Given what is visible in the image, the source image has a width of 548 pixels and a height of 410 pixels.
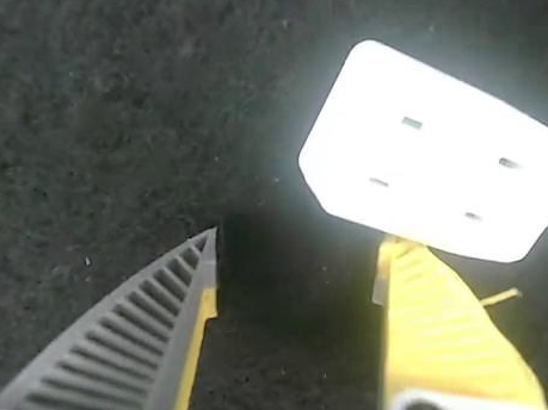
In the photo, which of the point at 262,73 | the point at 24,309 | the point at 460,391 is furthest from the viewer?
the point at 24,309

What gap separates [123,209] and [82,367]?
1.49 inches

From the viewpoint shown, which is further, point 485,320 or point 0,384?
point 0,384

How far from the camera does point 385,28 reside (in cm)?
10.1

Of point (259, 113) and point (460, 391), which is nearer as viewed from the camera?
point (460, 391)

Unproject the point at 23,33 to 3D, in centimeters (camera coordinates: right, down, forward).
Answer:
(-4.5, -3.1, 9.7)

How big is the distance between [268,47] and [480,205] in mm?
49

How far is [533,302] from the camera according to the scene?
134mm

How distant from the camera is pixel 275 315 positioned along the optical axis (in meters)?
0.130

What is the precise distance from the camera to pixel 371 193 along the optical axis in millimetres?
93

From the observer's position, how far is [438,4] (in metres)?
0.099

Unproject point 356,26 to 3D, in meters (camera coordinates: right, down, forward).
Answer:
(0.016, -0.034, 0.100)

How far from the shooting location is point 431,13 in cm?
10.0

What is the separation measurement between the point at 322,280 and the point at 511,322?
4.9cm

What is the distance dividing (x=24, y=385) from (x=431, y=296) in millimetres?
69

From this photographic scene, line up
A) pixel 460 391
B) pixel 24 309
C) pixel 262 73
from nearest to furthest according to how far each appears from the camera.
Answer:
pixel 460 391 → pixel 262 73 → pixel 24 309

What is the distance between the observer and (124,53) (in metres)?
0.100

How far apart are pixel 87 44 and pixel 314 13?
0.042 meters

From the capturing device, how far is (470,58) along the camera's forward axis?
10.5 centimetres

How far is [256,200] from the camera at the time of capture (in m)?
0.116

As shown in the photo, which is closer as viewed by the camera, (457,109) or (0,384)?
(457,109)

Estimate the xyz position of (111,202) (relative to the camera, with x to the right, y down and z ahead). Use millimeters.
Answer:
(-34, -1, 114)
